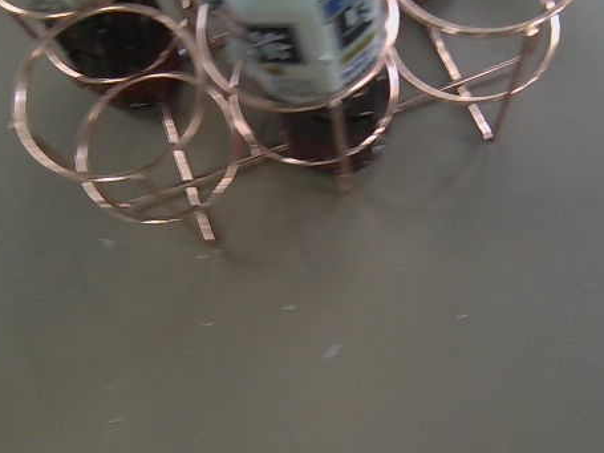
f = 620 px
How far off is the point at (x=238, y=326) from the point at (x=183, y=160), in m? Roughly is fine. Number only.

0.11

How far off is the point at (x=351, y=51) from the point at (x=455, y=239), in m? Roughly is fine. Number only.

0.15

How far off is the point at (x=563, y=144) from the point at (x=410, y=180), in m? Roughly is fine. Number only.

0.09

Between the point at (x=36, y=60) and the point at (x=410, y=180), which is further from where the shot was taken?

point at (x=36, y=60)

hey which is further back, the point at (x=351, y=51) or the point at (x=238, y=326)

point at (x=238, y=326)

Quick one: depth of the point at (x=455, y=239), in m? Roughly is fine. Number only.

0.36

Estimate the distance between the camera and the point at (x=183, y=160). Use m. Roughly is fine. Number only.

0.40

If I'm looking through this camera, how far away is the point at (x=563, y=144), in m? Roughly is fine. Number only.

0.36

